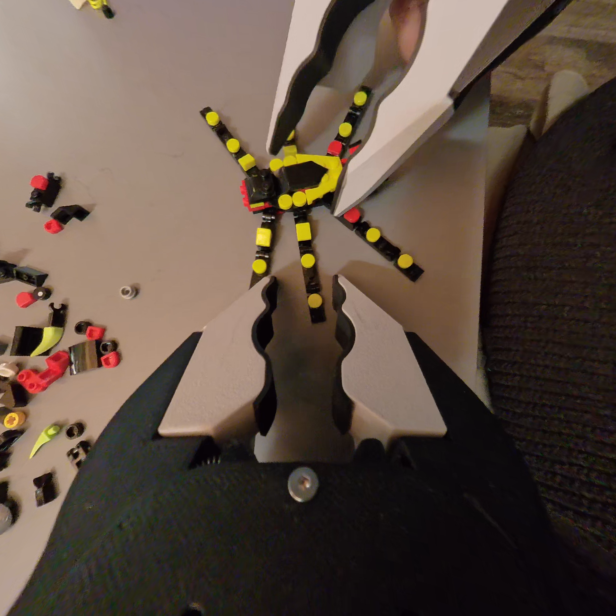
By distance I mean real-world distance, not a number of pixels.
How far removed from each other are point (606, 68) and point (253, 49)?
1.732m

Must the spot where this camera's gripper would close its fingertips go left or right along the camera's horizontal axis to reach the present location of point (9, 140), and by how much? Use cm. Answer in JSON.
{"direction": "left", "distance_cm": 20.3}

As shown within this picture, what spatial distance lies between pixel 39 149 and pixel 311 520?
0.265 m

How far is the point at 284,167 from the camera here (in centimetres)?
14.6

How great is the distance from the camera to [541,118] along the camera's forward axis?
0.209 m

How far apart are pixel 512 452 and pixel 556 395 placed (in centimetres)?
9.3

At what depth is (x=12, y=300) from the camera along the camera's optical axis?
6.05 inches

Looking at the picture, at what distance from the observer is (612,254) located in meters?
0.120

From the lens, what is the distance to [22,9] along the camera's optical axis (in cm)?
19.9

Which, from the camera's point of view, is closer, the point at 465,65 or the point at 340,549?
the point at 340,549

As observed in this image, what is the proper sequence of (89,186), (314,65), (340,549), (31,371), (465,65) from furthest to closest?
1. (89,186)
2. (31,371)
3. (314,65)
4. (465,65)
5. (340,549)

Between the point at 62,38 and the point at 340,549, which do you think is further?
the point at 62,38

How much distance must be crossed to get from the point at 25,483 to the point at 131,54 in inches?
11.17

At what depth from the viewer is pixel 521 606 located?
3.7 centimetres

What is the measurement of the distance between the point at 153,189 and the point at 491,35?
7.16 inches

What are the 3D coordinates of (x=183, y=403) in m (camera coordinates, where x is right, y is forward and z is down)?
(-0.034, 0.070, 0.026)

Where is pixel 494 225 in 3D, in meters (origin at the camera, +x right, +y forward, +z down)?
(0.122, 0.169, -0.054)

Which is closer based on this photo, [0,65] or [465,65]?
[465,65]

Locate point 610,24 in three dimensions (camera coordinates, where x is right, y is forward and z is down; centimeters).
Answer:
(129.5, 110.7, -121.4)

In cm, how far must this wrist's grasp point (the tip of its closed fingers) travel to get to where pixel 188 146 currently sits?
12.6

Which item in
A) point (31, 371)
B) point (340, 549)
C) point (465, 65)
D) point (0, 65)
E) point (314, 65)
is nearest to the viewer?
point (340, 549)

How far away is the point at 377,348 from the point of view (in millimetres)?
88

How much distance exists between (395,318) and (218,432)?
0.116 m

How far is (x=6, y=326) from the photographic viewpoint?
5.93 inches

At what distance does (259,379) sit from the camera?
0.077m

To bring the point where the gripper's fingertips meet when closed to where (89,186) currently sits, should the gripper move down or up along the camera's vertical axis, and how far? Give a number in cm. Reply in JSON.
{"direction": "up", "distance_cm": 6.5}

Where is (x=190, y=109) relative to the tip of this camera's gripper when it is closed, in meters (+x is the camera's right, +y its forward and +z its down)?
(-0.082, 0.027, -0.124)
